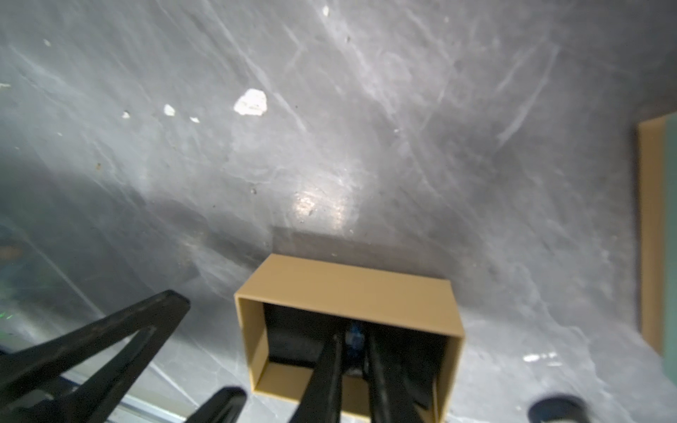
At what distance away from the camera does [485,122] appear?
7.5 centimetres

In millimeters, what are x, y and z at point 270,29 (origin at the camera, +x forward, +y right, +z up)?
(78, -26, 54)

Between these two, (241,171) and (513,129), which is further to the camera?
(241,171)

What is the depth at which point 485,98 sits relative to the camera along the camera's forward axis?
7.3cm

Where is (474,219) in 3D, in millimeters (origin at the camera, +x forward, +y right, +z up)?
(86, 45, -4)

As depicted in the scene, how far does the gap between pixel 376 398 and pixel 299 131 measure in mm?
82

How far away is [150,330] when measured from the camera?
99 mm

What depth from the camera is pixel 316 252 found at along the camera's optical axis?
0.338 ft

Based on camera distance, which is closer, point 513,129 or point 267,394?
point 513,129

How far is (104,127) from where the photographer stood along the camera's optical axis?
0.337 feet

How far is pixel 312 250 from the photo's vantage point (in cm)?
10.3

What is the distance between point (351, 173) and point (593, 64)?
0.246 ft

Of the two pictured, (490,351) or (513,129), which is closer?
(513,129)

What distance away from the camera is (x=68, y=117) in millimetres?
105

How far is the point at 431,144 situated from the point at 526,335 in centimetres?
8.3

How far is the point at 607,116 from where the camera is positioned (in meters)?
0.069

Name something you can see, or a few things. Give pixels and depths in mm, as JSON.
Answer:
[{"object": "open tan box", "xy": [348, 282], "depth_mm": 93}]

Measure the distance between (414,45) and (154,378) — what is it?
0.758 ft
